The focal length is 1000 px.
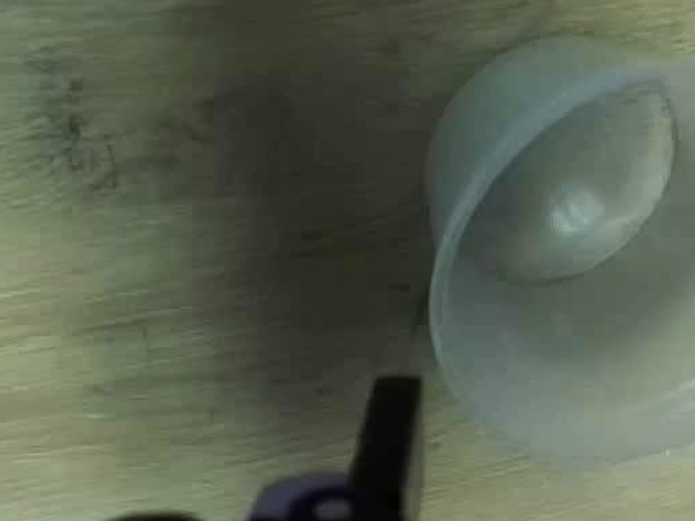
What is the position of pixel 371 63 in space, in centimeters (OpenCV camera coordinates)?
(0.8, -5.6, 29.2)

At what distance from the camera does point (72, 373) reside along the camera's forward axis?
32.1 centimetres

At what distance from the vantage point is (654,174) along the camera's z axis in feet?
1.063

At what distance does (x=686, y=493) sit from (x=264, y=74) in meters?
0.246

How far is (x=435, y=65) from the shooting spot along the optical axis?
296 millimetres

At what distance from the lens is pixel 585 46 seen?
28.5cm

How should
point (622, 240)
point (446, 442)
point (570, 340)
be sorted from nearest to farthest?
point (570, 340) < point (622, 240) < point (446, 442)

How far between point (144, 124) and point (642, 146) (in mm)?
154

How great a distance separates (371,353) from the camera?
33.7 centimetres

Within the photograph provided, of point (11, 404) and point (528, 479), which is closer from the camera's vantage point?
point (11, 404)

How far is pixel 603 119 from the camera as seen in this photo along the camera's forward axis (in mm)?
312

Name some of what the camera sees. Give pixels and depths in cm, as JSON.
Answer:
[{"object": "cup", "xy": [652, 284], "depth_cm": 31.9}]

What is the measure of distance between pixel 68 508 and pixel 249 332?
0.088 m

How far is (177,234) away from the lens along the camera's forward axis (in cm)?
30.6

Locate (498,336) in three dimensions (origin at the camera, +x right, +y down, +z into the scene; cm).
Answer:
(4.5, 2.3, 29.3)

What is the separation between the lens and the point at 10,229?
0.974ft

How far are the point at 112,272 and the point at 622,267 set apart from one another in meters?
0.163

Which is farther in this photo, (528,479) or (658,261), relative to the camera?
(528,479)
